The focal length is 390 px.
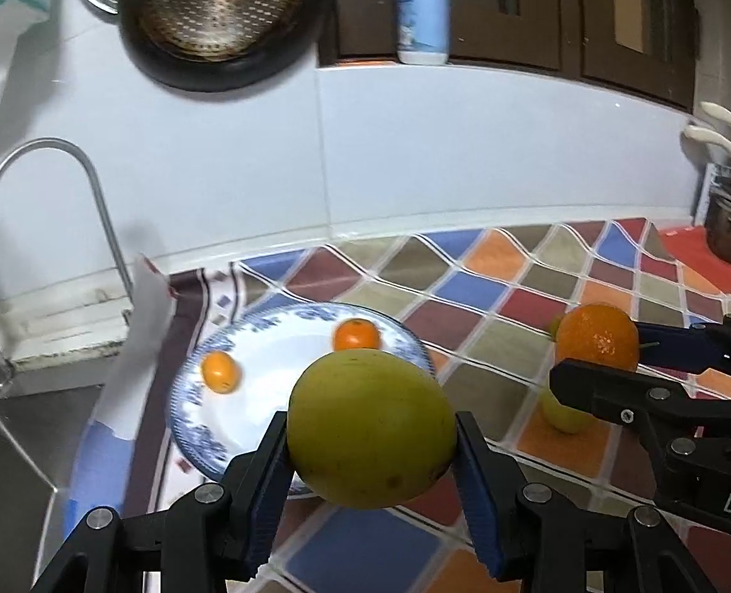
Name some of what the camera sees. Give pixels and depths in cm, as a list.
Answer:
- large yellow-green fruit (370, 427): 9.1 cm
- blue-rimmed plate (194, 429): 25.7 cm

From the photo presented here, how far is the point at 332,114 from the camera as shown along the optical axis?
387 mm

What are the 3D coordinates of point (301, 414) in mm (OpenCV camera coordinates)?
(-17, 31, 99)

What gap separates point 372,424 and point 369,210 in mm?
387

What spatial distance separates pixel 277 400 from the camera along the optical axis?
29.3 centimetres

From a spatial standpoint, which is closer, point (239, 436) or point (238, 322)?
point (239, 436)

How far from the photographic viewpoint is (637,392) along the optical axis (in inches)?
4.11

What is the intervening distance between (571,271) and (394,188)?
252 mm

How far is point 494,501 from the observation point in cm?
7.7

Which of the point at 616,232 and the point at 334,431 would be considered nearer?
the point at 334,431

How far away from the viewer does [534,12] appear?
16.07 inches

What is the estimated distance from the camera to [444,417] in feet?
0.34

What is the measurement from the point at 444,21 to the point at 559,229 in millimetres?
311

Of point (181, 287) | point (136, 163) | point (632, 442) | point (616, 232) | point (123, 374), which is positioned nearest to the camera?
point (632, 442)

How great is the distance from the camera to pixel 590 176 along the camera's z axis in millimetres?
488

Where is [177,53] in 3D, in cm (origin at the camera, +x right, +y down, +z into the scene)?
(-17.9, -23.5, 28.3)

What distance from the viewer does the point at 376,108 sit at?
1.288ft

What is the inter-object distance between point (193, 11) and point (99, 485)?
1.371 feet
